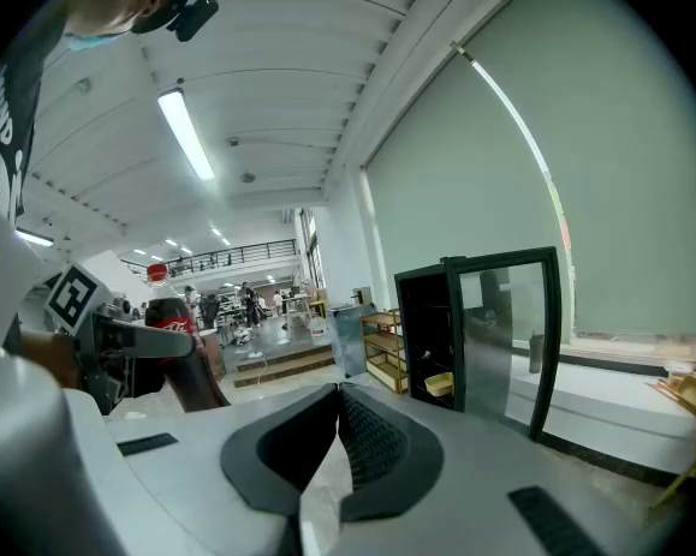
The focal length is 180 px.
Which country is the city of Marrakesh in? Morocco
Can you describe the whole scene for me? A wide-angle view from a robot's gripper shows a large, bright indoor workspace with a white ceiling, long lights and a railed upper level. A bottle of cola with a red cap is on the left beside some robotic equipment, and a small black cabinet with its glass door open stands on the right. People and equipment can be seen in the background beyond a few steps.
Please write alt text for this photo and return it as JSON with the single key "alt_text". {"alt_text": "Fisheye view over a gripper's dark jaws in a large white room, with a cola bottle at left and an open glass-door cabinet at right."}
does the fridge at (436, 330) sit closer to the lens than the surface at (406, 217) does Yes.
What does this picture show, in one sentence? It shows a gripper with dark jaws in a spacious workshop-like room, with a cola bottle on one side and an open black glass-door cabinet on the other.
